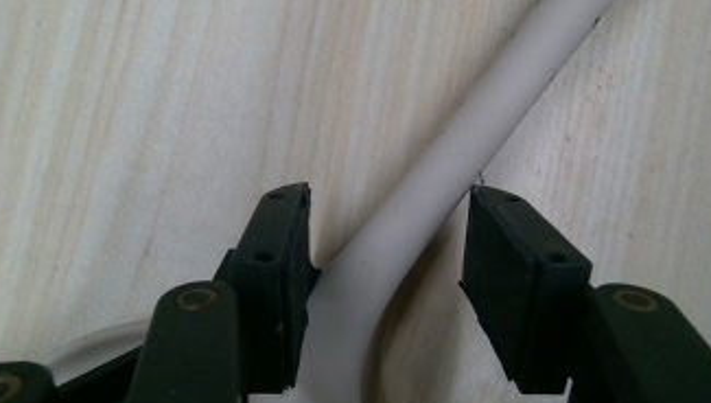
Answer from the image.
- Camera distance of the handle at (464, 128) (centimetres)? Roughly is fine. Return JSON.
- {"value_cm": 11}
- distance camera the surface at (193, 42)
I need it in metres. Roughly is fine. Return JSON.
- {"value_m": 0.12}
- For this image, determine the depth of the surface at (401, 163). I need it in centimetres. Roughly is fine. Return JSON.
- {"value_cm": 12}
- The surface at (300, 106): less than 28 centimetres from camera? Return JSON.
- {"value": true}
